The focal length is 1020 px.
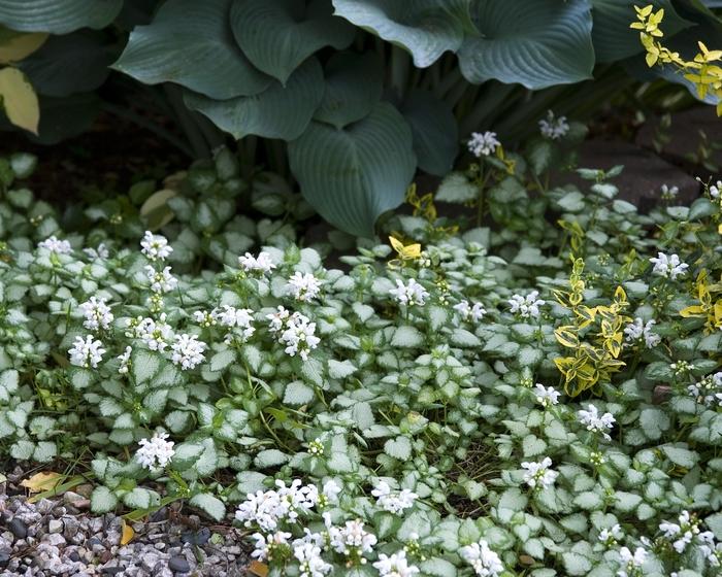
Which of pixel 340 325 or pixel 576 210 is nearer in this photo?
pixel 340 325

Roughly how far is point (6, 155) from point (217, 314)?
6.38 ft

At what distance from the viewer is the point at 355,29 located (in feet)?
9.90

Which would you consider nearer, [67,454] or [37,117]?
[67,454]

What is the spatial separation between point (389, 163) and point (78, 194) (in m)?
1.32

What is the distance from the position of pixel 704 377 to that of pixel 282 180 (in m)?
1.55

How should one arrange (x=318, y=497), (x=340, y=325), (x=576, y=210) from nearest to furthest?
(x=318, y=497)
(x=340, y=325)
(x=576, y=210)

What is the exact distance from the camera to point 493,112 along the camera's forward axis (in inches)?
136

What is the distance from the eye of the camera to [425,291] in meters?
2.49

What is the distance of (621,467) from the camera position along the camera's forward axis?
7.05 ft

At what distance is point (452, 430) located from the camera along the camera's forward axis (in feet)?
7.66

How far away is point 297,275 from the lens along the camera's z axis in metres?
2.44

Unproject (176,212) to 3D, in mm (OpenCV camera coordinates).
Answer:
(-568, -234, 3139)

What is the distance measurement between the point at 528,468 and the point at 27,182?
96.0 inches

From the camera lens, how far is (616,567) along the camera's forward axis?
198cm

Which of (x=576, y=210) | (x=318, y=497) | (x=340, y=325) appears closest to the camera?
(x=318, y=497)

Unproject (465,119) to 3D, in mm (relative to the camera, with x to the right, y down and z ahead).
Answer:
(353, -571, 3428)

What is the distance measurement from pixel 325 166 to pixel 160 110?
912 mm

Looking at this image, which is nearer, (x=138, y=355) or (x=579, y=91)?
(x=138, y=355)

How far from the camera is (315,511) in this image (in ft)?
6.96

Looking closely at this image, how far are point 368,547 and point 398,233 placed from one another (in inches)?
53.7

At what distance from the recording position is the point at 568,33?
2918 millimetres

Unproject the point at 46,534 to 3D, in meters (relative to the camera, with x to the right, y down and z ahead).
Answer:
(-0.67, 0.52, 2.17)
